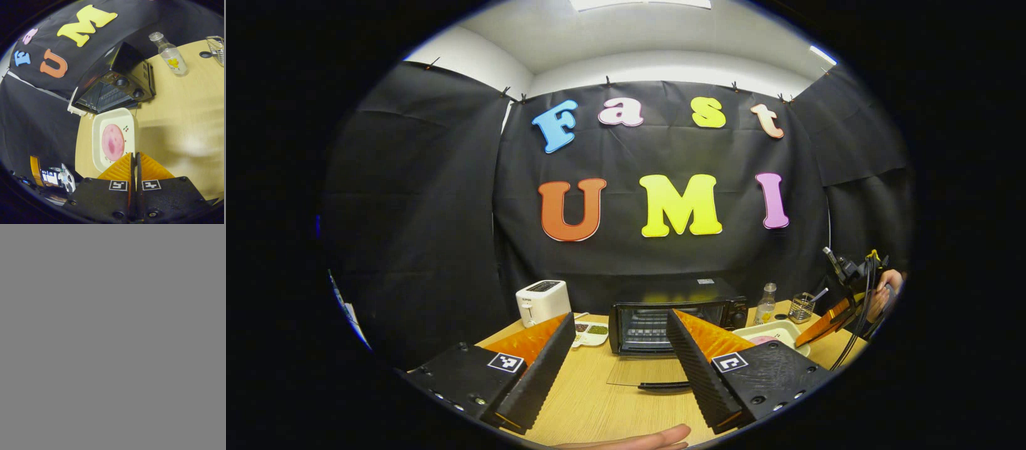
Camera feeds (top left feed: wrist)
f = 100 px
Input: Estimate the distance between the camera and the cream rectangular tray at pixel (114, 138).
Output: 0.196 m
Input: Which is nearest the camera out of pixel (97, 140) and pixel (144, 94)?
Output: pixel (97, 140)
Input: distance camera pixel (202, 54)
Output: 0.209 m
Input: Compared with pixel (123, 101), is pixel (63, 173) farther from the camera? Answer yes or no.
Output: yes
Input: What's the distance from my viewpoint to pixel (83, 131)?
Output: 0.787 m
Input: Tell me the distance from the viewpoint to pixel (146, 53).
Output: 0.487 m
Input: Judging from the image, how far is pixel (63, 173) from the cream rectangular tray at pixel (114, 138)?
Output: 1.165 m
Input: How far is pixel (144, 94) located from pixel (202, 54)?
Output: 0.336 m
